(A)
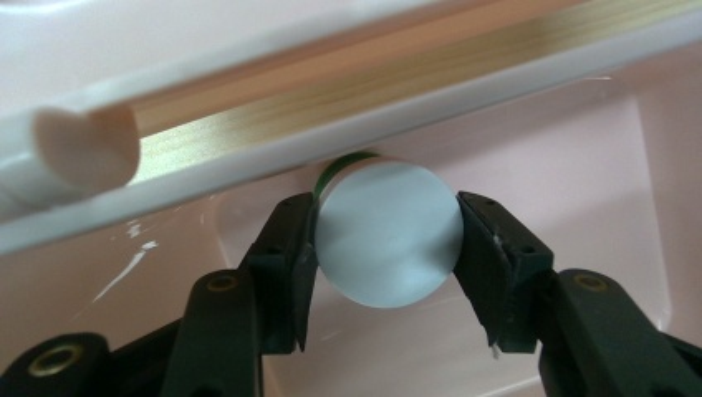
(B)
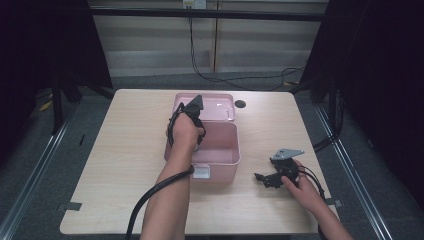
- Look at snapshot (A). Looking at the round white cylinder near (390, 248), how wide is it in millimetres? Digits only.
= 38
